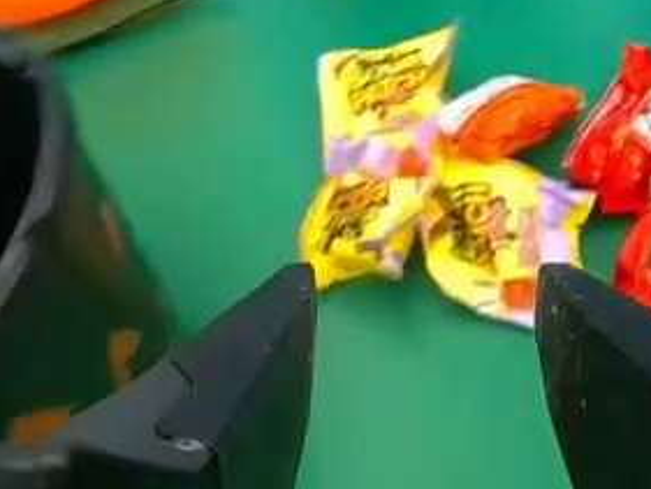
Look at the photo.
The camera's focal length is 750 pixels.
What width must the gripper clear to close on the yellow Sour Patch packet at (357, 235)?
[A] 4.6cm
[B] 2.8cm
A
Judging from the image, how far is the red candy at (619, 133) from the yellow Sour Patch packet at (357, 235)?
[A] 24.9cm
[B] 37.3cm
[C] 16.7cm
[D] 11.1cm
D
Where along the depth axis is the yellow Sour Patch packet at (357, 235), counting from the camera?
[A] 27.8cm
[B] 55.9cm
A
